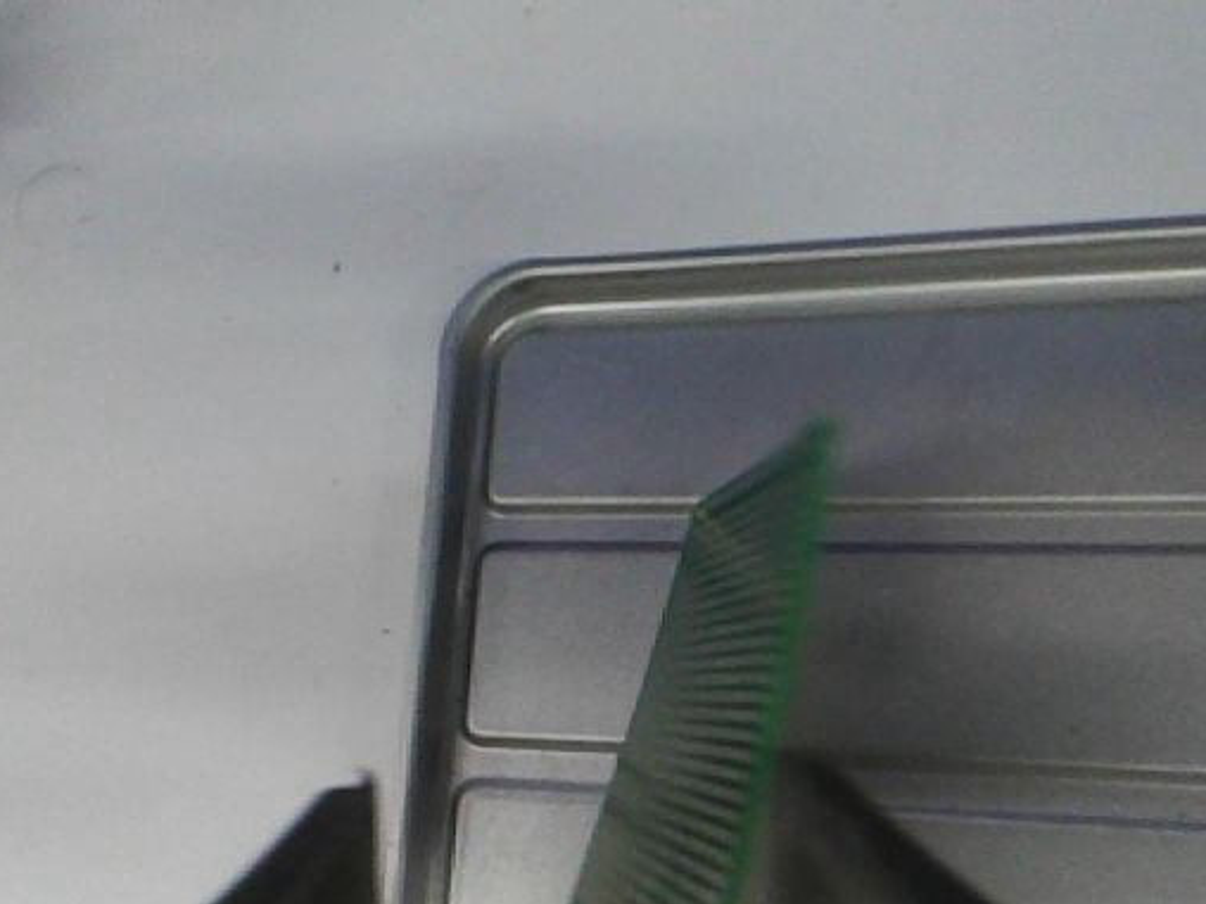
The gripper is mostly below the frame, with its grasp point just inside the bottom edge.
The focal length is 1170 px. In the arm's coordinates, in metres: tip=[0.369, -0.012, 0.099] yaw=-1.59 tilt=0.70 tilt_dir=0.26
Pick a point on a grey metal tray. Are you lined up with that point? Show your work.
Grey metal tray: pixel (1069, 591)
Spot straight below the gripper: (703, 882)
Gap right in the image ≈ 0.064 m
Gap up in the image ≈ 0.045 m
Image right, in the arm's axes = (cos(yaw), sin(yaw)) = (cos(-1.59), sin(-1.59)) = (-0.019, -1.000)
Image up, in the arm's axes = (-sin(yaw), cos(yaw)) = (1.000, -0.019)
Move = gap right × image right + gap up × image up = 0.064 × (-0.019, -1.000) + 0.045 × (1.000, -0.019) = (0.044, -0.065) m
Target = tip + move = (0.369, -0.012) + (0.044, -0.065) = (0.413, -0.077) m
Distance to move = √(0.044² + (-0.065)²) = 0.078 m
Lined up (within 0.02 m)? 0.078 ≥ 0.02, so no
